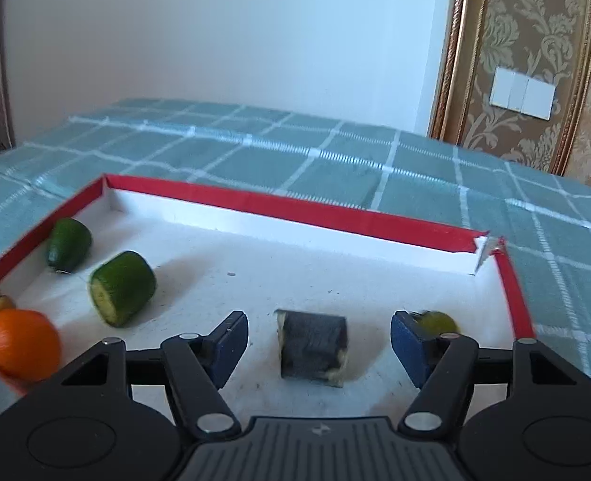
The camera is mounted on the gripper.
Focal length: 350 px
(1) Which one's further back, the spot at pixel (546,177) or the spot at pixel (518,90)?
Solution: The spot at pixel (518,90).
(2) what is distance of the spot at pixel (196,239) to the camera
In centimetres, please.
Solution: 25.6 centimetres.
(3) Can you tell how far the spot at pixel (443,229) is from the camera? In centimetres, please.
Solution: 23.3 centimetres.
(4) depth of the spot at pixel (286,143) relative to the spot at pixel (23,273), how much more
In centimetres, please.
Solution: 25.2 centimetres.
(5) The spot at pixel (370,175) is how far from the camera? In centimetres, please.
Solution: 38.2 centimetres.
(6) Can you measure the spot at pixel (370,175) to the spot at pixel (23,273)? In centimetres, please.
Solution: 34.6 centimetres.
